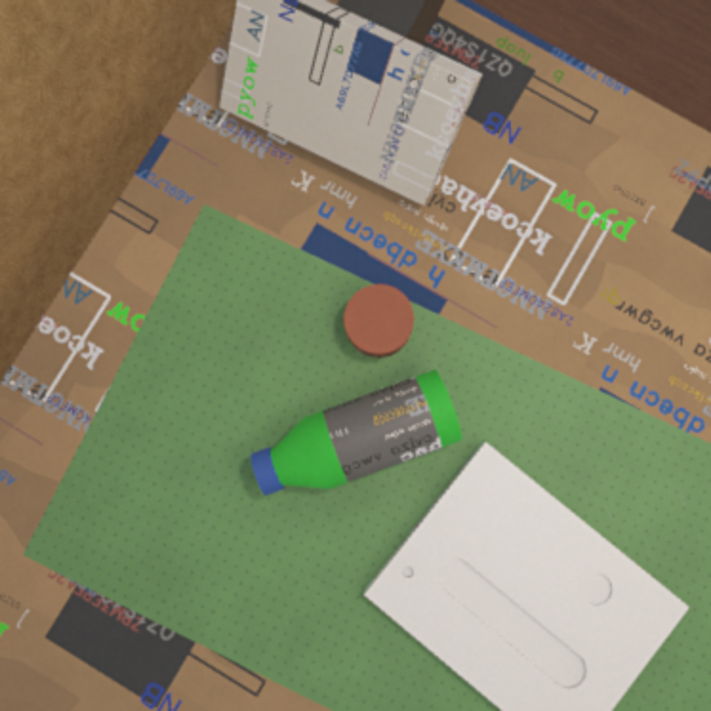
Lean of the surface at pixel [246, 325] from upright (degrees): 90
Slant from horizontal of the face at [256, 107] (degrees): 46
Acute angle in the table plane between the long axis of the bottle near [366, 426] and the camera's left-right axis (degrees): 20
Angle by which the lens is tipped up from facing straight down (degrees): 6
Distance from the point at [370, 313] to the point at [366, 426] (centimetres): 8.0
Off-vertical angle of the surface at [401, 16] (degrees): 89
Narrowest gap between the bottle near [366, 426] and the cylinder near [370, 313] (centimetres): 2.1
